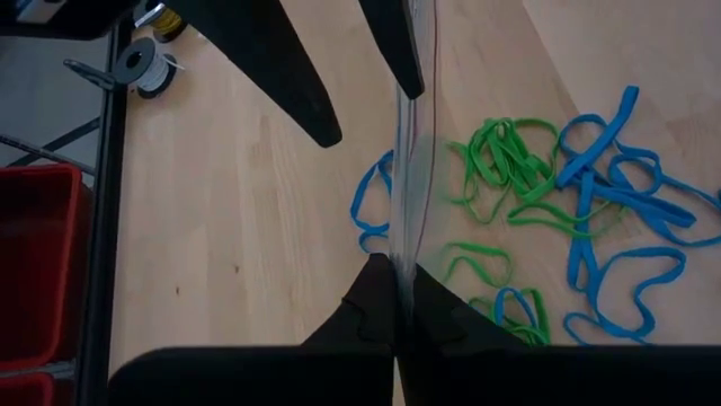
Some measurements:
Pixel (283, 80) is 8 in above the table.
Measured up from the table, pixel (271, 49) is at 8 in.
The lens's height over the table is 11 in.
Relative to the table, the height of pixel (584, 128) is 0 in.
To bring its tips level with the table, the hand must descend 7 in.
